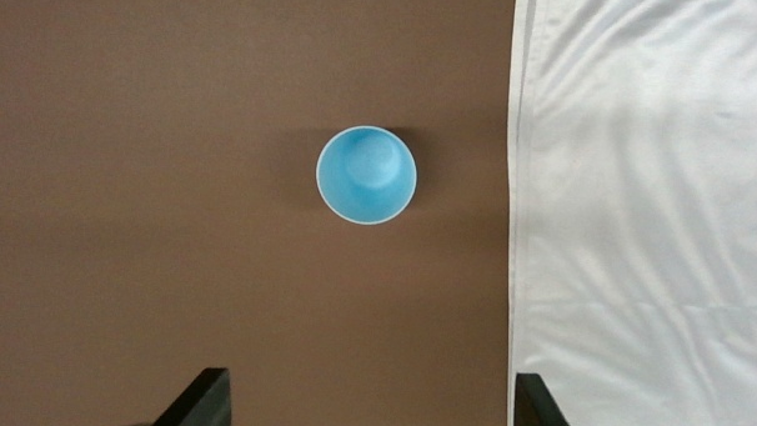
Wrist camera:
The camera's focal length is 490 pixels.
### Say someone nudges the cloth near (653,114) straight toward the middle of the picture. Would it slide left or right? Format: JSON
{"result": "left"}

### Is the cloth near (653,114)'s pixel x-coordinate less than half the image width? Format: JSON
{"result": "no"}

